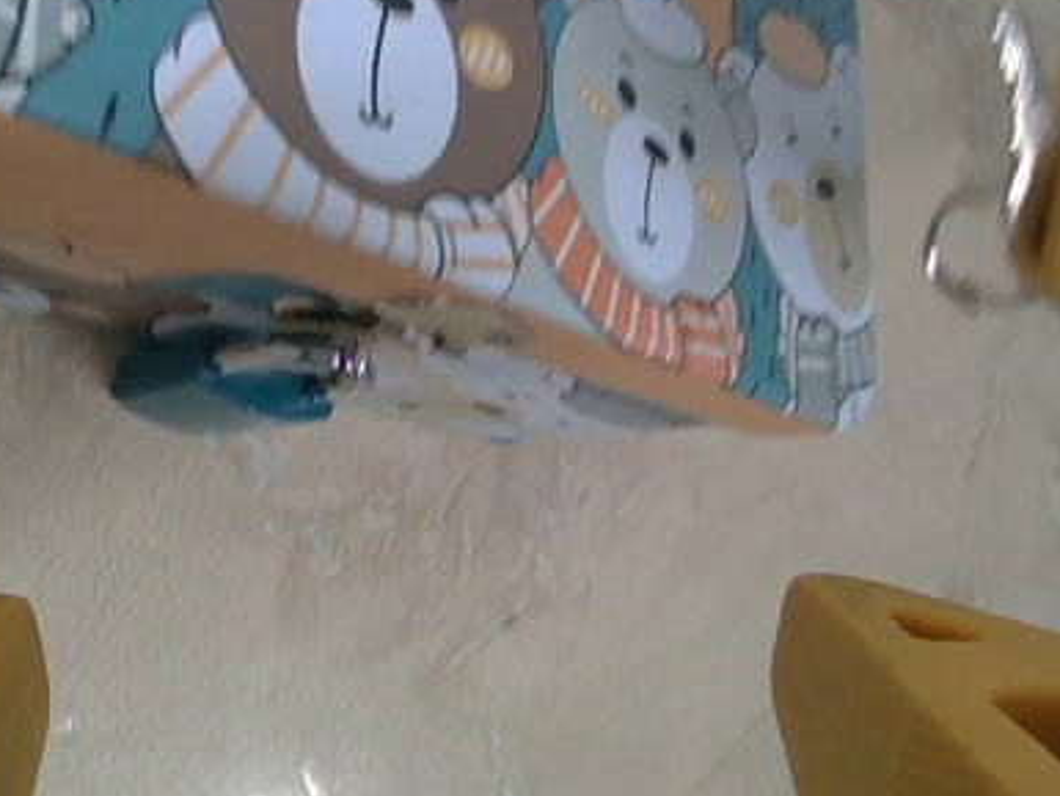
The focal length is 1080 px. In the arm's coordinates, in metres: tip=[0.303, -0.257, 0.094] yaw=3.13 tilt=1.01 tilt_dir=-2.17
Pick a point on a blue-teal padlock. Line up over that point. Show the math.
Blue-teal padlock: pixel (224, 375)
Where the gripper would land: (28, 627)
Gap right in the picture ~ 0.013 m
Gap up in the picture ~ 0.033 m
Picture right, in the arm's axes = (cos(yaw), sin(yaw)) = (cos(3.13), sin(3.13)) = (-1.000, 0.012)
Picture up, in the arm's axes = (-sin(yaw), cos(yaw)) = (-0.012, -1.000)
Move = gap right * picture right + gap up * picture up = 0.013 * (-1.000, 0.012) + 0.033 * (-0.012, -1.000) = (-0.013, -0.033) m
Goal = tip + move = (0.303, -0.257) + (-0.013, -0.033) = (0.290, -0.290) m
Distance to move = sqrt((-0.013)**2 + (-0.033)**2) = 0.035 m
Lined up before the move (within 0.02 m)? 0.035 >= 0.02, so no
